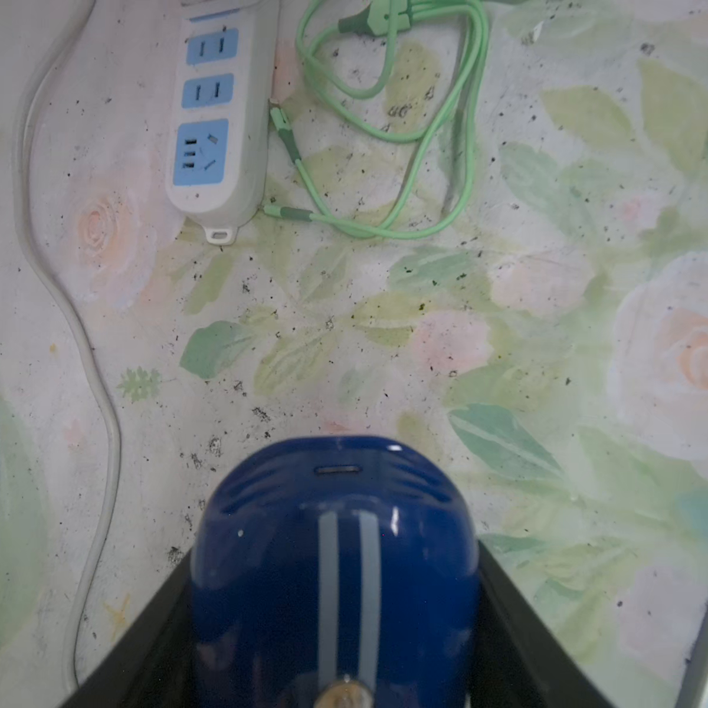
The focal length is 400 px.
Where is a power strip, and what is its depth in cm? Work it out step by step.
Location: (223, 77)
Edges: (171, 116), (267, 124)
Size in pixels = √((267 − 171)² + (124 − 116)²) = 96 px
Physical size ≈ 5.4 cm
Depth = focal length × physical size ÷ size in pixels = 400 × 5.4 ÷ 96 = 22.5 cm
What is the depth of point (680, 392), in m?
0.17
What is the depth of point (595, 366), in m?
0.17
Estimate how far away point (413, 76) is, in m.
0.21
